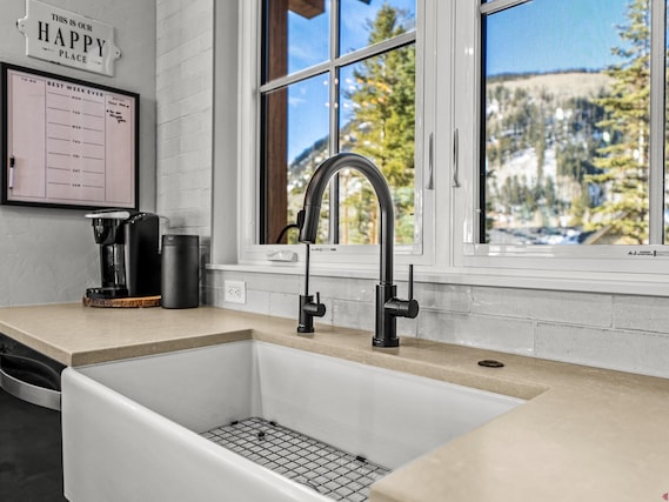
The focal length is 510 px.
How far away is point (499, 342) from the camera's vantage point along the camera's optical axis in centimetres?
111

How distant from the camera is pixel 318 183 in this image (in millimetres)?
1072

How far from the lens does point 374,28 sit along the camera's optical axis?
153 centimetres

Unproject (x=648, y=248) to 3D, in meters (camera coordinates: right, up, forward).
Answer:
(0.60, 0.00, 0.98)

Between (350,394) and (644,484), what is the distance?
68 centimetres

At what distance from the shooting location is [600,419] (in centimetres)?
68

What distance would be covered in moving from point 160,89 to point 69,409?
153cm

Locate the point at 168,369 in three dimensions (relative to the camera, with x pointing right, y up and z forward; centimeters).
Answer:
(-39, -28, 119)

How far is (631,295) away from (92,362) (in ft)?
3.50

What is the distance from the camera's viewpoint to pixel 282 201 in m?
1.85

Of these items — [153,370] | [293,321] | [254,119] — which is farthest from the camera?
[254,119]

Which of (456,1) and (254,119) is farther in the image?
(254,119)

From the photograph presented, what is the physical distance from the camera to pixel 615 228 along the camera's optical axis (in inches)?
41.0

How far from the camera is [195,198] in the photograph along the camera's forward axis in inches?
77.2

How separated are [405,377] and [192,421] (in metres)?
0.53

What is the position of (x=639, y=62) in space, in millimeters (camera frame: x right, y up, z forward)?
(608, 376, 1024)

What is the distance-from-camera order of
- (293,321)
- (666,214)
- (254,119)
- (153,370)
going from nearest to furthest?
(666,214), (153,370), (293,321), (254,119)

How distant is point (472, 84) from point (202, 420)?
1.04 meters

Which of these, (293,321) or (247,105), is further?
(247,105)

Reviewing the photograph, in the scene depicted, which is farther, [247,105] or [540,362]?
[247,105]

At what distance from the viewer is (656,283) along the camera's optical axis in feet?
2.98

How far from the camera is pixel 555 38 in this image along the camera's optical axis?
1.15 meters

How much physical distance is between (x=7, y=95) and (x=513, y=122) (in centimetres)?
165
